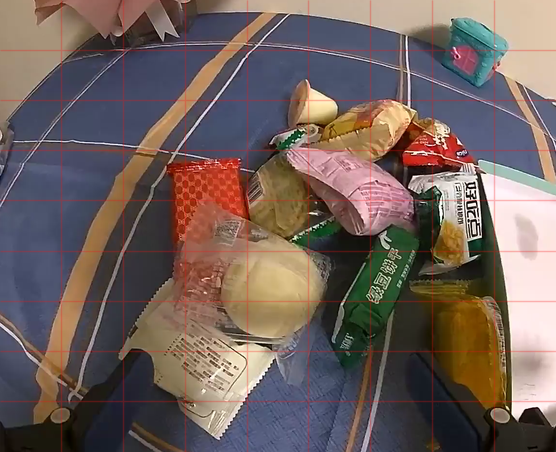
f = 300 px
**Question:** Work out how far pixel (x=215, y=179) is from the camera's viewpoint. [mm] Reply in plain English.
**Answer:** About 225 mm.

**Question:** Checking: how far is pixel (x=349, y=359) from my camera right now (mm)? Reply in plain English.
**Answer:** Depth: 161 mm.

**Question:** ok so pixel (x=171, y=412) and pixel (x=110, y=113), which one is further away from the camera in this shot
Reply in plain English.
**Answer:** Pixel (x=110, y=113) is deeper.

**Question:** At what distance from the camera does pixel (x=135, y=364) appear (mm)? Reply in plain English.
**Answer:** 84 mm or so.

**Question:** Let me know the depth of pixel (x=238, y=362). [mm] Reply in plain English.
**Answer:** Close to 159 mm.

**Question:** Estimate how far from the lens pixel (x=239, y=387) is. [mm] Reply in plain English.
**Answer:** About 157 mm.

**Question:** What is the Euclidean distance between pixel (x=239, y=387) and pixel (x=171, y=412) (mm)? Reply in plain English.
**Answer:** About 50 mm.

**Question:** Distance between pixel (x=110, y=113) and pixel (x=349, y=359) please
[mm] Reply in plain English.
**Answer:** Roughly 359 mm.

